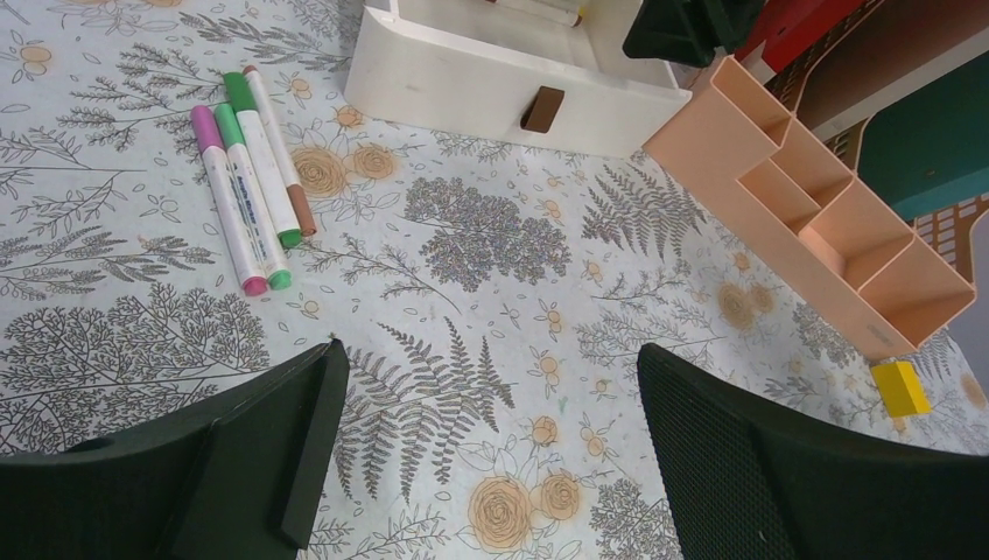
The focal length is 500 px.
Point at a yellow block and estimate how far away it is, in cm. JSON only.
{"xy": [900, 387], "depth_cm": 47.6}
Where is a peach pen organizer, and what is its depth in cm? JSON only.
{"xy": [816, 210], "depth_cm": 45.9}
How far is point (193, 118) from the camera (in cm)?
29.3
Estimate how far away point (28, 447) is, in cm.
21.1
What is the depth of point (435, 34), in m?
0.310
